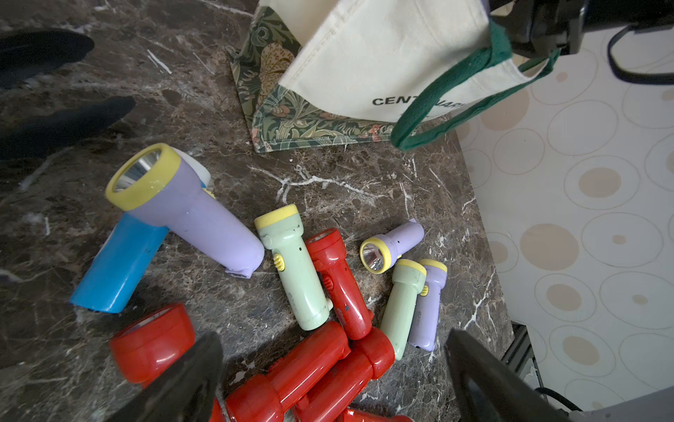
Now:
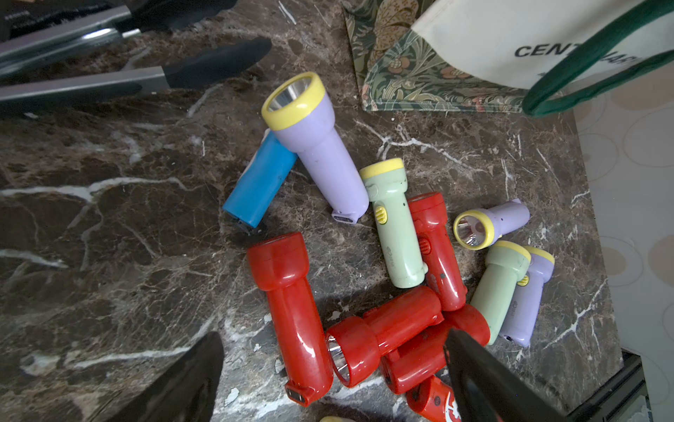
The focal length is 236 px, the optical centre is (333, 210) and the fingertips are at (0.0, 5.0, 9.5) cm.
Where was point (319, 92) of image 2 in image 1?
[173, 163]
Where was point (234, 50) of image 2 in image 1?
[76, 115]
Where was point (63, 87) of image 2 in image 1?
out of view
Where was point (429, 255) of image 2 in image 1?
[333, 290]
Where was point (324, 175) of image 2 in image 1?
[200, 241]
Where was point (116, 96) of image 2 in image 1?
out of view
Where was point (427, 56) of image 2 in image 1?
[302, 104]
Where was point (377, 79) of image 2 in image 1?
[266, 122]
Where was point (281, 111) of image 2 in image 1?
[129, 190]
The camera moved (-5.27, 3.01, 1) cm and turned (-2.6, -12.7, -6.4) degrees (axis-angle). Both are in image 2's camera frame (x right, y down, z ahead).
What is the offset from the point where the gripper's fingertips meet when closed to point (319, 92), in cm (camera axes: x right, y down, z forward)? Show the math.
Match in image 1: (173, 163)
Lens distortion: small
Corrected for the turn = (173, 163) rotated by (2.6, 12.7, 6.4) degrees = (245, 144)
Parallax in x = 245 - 319 = -74 px
Pixels from centre = 245 - 333 = -88 px
Depth = (focal length · move right - pixels from centre · move ahead) / parallax = (236 · (-5.27) - (-88) · 1) / (-74) = (-1243.72 - (-88)) / (-74) = -1155.72 / (-74) = 15.6 cm
Right of the camera ≈ -0.9 cm
Down from the camera ≈ -7.3 cm
From the fingertips = (right, down, depth) - fingertips = (-0.9, -7.3, 15.6) - (0.0, 5.0, 9.5) = (-0.9, -12.3, 6.1) cm
Would closing now pinch that exact spot? no
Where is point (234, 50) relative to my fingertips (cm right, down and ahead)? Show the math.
Match in image 1: (76, 115)
Lens distortion: small
Corrected for the turn = (76, 115) rotated by (2.6, 12.7, 6.4) degrees = (176, 99)
Parallax in x = 176 - 234 = -58 px
Pixels from centre = 176 - 333 = -157 px
Depth = (focal length · move right - pixels from centre · move ahead) / parallax = (236 · (-5.27) - (-157) · 1) / (-58) = (-1243.72 - (-157)) / (-58) = -1086.72 / (-58) = 18.7 cm
Right of the camera ≈ -7.8 cm
Down from the camera ≈ -11.9 cm
From the fingertips = (right, down, depth) - fingertips = (-7.8, -11.9, 18.7) - (0.0, 5.0, 9.5) = (-7.8, -16.9, 9.2) cm
Would closing now pinch that exact spot? no
